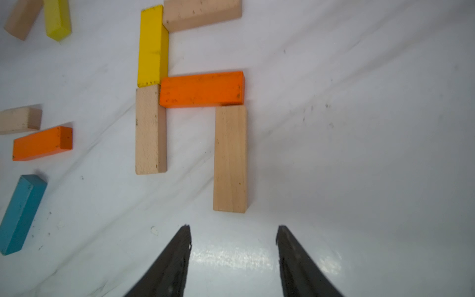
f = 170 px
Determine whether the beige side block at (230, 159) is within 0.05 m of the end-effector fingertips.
no
